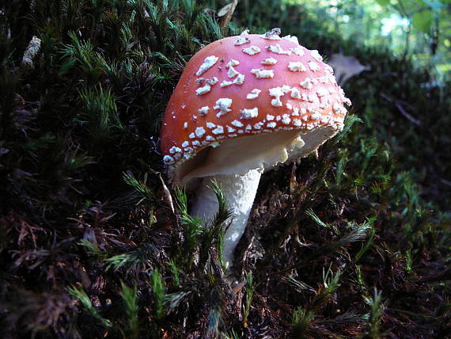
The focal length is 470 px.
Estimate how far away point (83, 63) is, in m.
0.23
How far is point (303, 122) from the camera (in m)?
0.21
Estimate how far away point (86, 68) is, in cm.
23.0
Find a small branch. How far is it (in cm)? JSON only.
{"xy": [401, 109], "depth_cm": 43.2}
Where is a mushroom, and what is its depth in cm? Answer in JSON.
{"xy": [246, 119], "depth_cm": 20.7}
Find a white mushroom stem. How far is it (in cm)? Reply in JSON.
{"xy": [235, 202], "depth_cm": 25.9}
